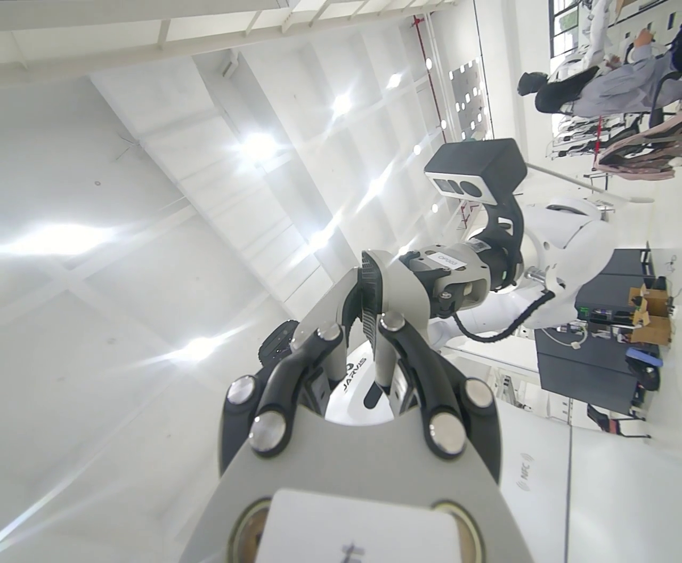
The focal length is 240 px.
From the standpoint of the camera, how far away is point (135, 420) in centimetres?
330.6

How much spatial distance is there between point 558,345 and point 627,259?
5.631 ft

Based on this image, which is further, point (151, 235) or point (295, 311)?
point (295, 311)

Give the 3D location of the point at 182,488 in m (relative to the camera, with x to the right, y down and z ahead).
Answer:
(-2.624, 3.300, 3.473)

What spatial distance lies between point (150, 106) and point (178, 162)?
2.686ft

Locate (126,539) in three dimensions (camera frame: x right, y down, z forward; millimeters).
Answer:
(-2911, 3417, 2875)

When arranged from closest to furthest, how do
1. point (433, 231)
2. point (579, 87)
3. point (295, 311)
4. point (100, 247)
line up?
point (579, 87) → point (100, 247) → point (295, 311) → point (433, 231)

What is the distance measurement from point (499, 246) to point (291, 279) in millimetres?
5059

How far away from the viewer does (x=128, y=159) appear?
365.8 centimetres

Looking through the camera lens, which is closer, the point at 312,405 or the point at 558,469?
the point at 312,405

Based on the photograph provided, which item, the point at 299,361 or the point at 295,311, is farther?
the point at 295,311

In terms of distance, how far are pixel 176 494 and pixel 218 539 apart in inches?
213.42

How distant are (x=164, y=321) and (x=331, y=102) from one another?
5.312 metres

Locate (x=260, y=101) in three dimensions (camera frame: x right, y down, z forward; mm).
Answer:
(-1909, -3058, 4467)

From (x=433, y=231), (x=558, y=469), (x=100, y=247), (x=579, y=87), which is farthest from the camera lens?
(x=433, y=231)

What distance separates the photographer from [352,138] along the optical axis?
5.365 meters

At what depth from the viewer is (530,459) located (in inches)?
11.60

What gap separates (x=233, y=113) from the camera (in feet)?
14.324

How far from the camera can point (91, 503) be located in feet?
9.354

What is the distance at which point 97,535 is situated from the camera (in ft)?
9.029

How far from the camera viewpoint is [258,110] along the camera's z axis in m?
4.573

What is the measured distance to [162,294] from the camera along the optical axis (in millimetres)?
3907

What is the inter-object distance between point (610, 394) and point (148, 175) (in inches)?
322.80
